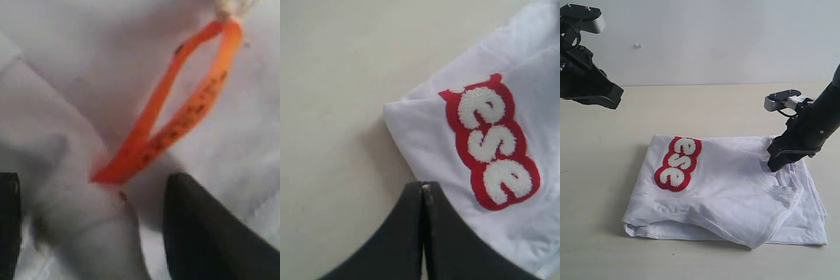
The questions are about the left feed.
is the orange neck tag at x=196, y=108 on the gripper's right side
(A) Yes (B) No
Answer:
(A)
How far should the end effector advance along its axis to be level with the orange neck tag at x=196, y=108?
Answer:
0.8cm.
